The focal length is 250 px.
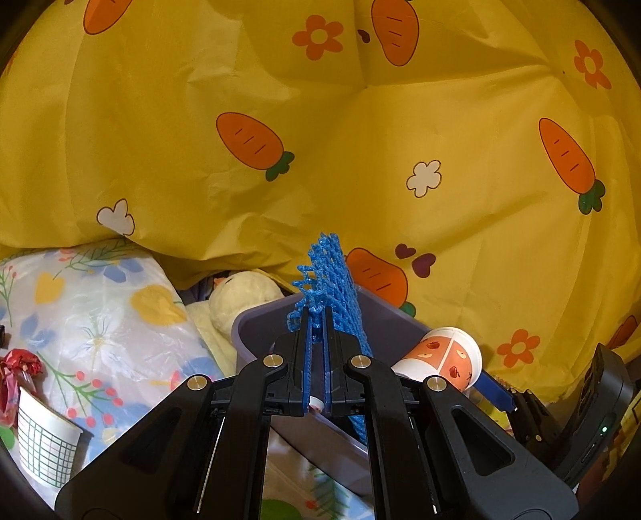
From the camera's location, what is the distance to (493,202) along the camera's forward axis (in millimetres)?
302

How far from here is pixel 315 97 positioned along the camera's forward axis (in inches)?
14.63

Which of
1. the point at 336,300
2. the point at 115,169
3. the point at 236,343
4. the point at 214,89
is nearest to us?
the point at 336,300

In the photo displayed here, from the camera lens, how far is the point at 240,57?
0.272m

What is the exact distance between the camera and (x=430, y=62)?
27.4 centimetres

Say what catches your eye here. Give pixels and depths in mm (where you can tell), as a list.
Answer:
- grey-purple bin (256, 332): 243 mm
- blue foam net sleeve (332, 288)
- red wrapper (17, 367)
- floral sheet (100, 320)
- yellow carrot-print sheet (360, 140): 426 mm
- cream plush toy (240, 300): 344 mm

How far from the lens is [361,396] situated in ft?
0.224

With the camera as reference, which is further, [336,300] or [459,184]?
[459,184]

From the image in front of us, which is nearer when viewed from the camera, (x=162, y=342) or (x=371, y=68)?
(x=162, y=342)

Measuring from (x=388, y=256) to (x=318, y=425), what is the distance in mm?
323

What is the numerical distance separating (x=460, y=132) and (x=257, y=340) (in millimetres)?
424

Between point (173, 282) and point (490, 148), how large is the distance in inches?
25.05

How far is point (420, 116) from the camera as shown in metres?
0.349

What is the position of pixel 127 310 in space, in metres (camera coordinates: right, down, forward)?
(-0.227, 0.066, 0.221)

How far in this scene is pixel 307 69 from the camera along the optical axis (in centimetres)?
32.2

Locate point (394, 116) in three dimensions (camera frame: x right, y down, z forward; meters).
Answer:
(0.141, -0.253, 0.379)

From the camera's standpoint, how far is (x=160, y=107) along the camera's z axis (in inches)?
9.57

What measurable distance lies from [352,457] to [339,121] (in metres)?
0.502
